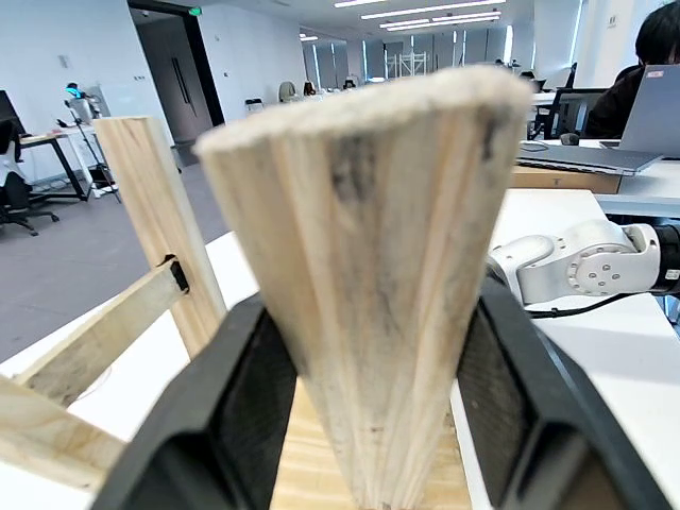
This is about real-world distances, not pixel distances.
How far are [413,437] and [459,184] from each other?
7.3 centimetres

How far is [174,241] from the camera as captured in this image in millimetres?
181

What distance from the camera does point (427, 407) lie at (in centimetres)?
8.5

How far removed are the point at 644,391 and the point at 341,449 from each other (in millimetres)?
313

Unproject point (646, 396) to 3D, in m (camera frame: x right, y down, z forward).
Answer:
(0.251, 0.106, 0.272)

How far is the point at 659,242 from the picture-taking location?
0.253m

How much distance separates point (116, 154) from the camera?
0.529 feet

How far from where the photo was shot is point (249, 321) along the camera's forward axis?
0.067m

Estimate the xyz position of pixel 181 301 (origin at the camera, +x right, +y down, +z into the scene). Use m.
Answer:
(-0.106, 0.018, 0.198)

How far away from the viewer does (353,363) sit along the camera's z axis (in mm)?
73

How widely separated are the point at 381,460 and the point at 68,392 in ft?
0.430

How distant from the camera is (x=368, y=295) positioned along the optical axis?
0.203ft

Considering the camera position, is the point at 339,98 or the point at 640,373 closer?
the point at 339,98

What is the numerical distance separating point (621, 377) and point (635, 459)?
32.2cm

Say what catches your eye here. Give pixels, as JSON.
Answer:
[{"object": "small green lit sign", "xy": [196, 11]}]

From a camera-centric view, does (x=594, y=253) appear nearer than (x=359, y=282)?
No

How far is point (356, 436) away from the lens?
92mm
